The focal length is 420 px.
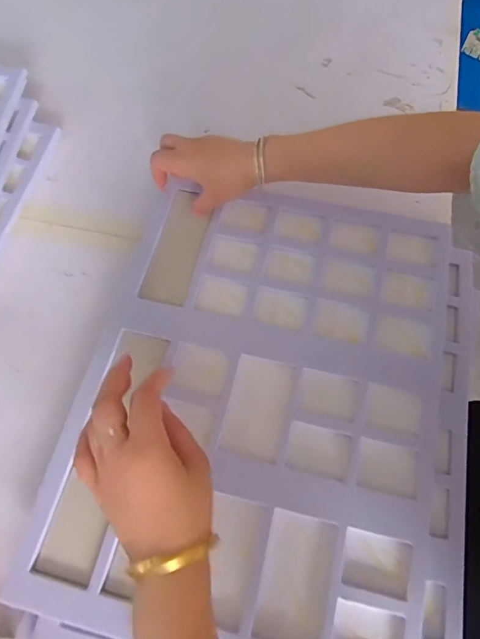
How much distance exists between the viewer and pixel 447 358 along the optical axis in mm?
428

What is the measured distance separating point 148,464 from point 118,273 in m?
0.283

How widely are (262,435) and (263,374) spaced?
5.5cm

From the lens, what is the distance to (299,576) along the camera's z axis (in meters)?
0.406

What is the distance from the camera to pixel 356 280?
0.456m

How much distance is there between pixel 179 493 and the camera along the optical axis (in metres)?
0.328

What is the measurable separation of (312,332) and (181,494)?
0.195 m

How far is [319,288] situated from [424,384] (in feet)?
0.470

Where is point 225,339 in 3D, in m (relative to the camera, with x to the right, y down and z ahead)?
(-0.012, 0.016, 0.456)

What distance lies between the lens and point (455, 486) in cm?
41.0

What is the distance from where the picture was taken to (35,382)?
53.2 centimetres

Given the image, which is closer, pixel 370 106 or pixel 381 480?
pixel 381 480

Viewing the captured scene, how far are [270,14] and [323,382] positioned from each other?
0.604 m

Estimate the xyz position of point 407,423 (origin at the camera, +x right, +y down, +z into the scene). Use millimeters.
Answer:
(164, 97, 417)

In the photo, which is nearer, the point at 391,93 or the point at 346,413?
the point at 346,413

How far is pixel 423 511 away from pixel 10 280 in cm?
50.7

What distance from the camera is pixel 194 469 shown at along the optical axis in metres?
0.338

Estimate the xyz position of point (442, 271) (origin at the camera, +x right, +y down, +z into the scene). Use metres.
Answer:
(0.227, -0.053, 0.444)

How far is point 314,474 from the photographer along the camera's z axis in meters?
0.421

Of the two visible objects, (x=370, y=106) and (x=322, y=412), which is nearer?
(x=322, y=412)

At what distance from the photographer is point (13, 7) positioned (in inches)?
26.66
